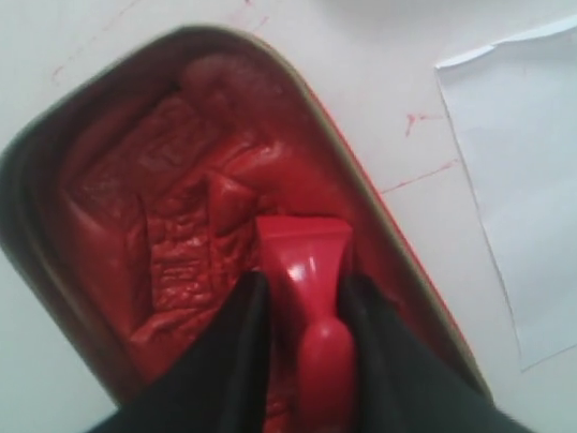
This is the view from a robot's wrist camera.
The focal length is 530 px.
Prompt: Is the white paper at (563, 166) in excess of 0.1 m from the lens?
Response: Yes

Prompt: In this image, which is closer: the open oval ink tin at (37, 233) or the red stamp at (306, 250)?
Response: The red stamp

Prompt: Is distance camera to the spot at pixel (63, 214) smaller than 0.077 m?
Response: No

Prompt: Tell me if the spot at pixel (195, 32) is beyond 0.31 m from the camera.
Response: No

